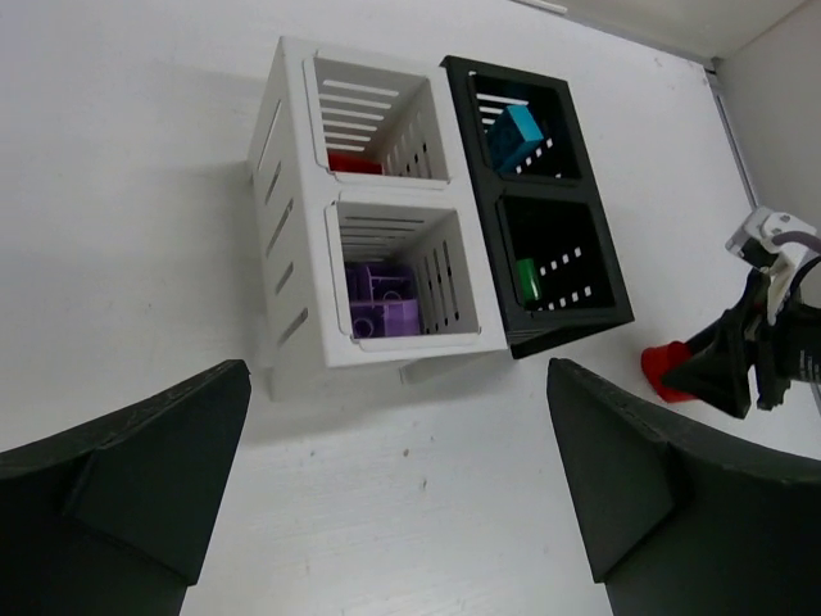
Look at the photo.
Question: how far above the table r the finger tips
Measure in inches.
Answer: 8.6

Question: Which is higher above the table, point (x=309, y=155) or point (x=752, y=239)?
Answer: point (x=752, y=239)

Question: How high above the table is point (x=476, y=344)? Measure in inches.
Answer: 5.1

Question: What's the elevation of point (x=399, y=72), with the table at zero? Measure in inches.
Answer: 5.1

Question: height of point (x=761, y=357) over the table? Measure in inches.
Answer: 4.9

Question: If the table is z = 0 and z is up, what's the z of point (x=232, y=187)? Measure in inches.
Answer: 0.0

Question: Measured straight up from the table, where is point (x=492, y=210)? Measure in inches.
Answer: 5.1

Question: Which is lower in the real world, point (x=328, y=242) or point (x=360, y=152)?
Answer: point (x=360, y=152)

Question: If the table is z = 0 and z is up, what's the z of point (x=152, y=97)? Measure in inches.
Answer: 0.0

